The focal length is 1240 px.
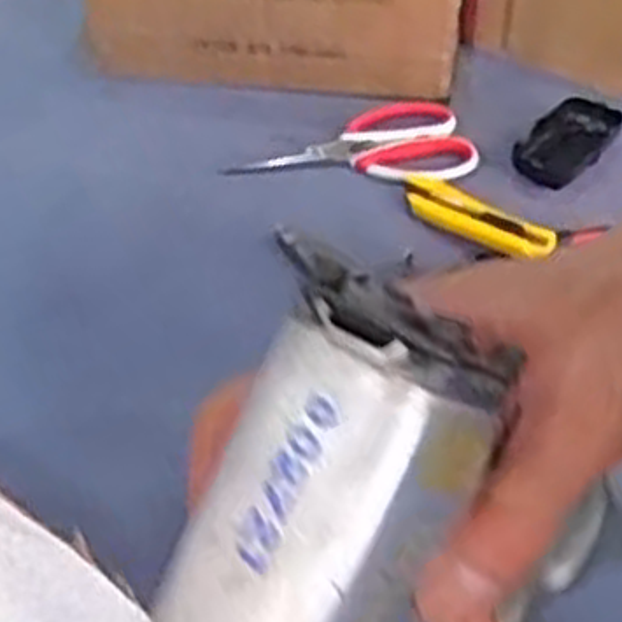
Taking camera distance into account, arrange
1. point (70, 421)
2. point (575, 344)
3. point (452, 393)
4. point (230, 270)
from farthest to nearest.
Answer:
1. point (230, 270)
2. point (70, 421)
3. point (575, 344)
4. point (452, 393)

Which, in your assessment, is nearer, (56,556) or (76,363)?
(56,556)

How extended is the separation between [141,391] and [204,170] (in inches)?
9.28

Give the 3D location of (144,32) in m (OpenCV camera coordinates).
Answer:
(-0.131, -0.219, 1.001)

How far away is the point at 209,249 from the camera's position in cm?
89.1

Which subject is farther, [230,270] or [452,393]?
[230,270]

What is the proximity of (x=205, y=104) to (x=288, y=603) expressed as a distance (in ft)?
2.690

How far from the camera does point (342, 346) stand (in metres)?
0.248

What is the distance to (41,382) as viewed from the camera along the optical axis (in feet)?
2.587

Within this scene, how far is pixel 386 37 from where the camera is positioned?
3.251ft

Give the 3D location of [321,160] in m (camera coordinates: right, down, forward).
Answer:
(0.008, -0.114, 0.956)

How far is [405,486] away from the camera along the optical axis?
0.244m

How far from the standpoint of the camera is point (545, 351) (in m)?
0.290

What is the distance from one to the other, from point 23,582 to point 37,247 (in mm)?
537

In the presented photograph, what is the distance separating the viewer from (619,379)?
0.960 ft

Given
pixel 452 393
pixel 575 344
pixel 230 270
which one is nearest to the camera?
pixel 452 393

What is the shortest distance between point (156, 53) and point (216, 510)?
80.8 cm

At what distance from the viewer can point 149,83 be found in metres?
1.031

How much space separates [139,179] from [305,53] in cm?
18.4

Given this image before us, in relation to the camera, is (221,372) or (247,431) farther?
(221,372)

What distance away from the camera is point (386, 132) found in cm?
97.3

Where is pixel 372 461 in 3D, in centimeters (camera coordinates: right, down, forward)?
(1.2, 3.0, 24.4)

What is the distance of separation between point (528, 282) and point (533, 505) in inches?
2.27
